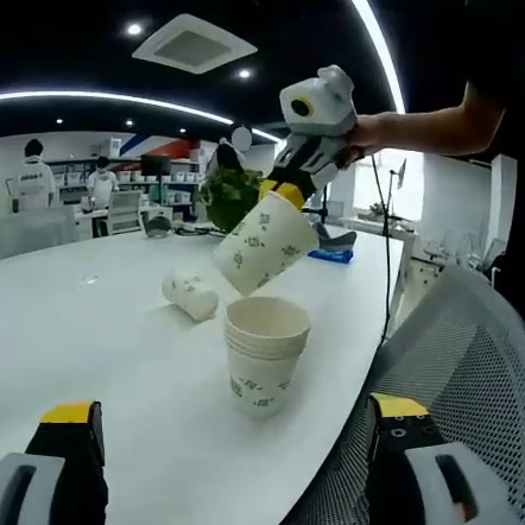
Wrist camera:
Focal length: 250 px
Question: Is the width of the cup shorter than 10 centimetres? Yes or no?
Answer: yes

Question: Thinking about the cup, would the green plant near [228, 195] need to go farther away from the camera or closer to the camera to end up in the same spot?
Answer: closer

